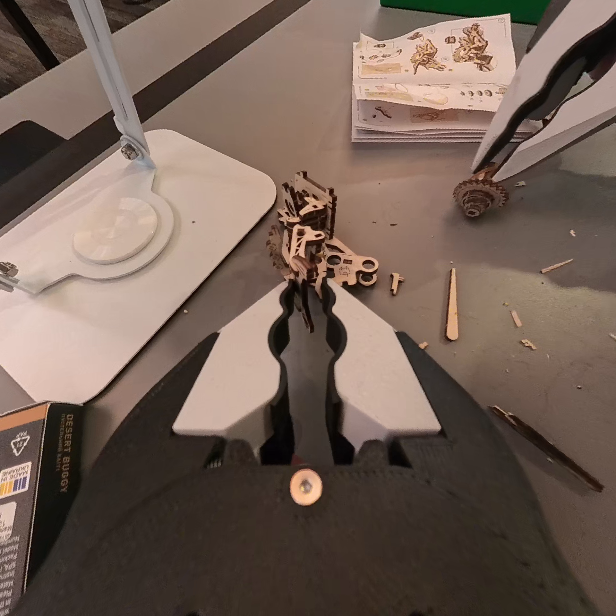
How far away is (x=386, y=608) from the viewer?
3.7 cm

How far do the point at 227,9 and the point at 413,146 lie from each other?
364mm

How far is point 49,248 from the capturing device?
20.1cm

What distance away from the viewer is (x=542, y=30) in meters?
0.150

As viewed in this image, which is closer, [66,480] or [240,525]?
[240,525]

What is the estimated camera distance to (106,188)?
0.222 m

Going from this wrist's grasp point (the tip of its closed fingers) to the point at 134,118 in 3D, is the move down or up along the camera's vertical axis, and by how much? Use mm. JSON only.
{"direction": "up", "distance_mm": 124}

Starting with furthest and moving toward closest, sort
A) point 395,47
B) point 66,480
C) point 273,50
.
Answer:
point 273,50 → point 395,47 → point 66,480

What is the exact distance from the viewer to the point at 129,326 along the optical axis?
6.90 inches

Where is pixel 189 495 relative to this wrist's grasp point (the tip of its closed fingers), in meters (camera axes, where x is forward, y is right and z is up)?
(-0.104, -0.022, -0.050)

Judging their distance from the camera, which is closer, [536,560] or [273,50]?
[536,560]

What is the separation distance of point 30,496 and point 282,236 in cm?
19.6

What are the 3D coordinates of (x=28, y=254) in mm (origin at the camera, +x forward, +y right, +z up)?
(200, -216, 41)

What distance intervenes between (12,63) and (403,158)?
2.880 meters

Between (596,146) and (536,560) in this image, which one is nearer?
(536,560)

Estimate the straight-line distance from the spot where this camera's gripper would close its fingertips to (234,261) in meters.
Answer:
0.075

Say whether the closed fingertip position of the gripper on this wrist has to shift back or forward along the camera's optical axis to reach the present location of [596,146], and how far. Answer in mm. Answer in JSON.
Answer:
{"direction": "forward", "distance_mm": 75}

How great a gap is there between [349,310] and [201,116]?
0.288m

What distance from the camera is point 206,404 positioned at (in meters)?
0.069

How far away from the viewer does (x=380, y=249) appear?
0.195m

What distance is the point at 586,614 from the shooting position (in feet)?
0.126

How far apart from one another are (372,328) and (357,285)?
0.092m

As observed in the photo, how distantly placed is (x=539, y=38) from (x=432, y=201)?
0.325 feet

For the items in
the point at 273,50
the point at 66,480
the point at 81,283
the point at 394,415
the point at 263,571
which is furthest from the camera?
the point at 273,50

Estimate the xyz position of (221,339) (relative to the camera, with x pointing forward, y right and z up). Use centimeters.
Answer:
(9.1, -3.0, -1.1)

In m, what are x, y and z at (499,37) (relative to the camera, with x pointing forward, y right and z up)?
(0.274, 0.203, 0.287)

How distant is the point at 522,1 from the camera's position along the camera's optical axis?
297 mm
